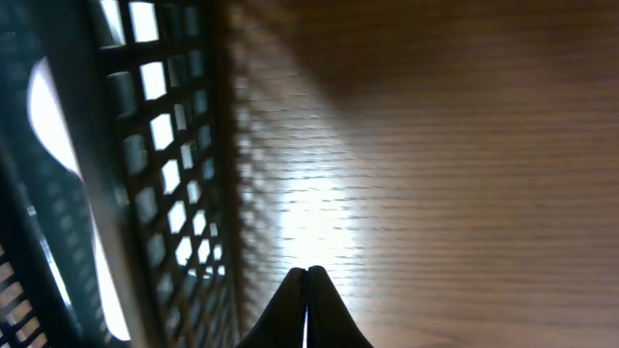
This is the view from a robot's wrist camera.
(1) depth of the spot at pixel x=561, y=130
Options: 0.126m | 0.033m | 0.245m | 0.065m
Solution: 0.126m
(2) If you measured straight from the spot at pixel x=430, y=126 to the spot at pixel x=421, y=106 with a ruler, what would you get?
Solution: 0.009m.
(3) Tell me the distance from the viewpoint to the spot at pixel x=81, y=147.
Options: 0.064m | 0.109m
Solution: 0.064m
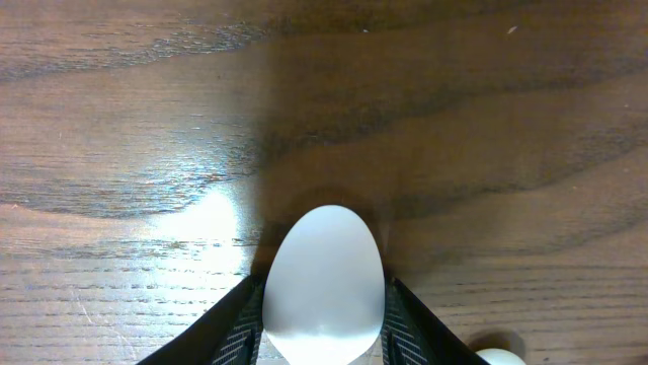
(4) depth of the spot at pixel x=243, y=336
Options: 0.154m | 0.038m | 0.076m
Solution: 0.076m
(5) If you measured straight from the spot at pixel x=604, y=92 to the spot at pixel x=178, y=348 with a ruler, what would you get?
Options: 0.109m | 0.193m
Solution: 0.109m
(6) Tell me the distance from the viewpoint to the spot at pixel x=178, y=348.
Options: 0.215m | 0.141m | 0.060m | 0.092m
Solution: 0.060m
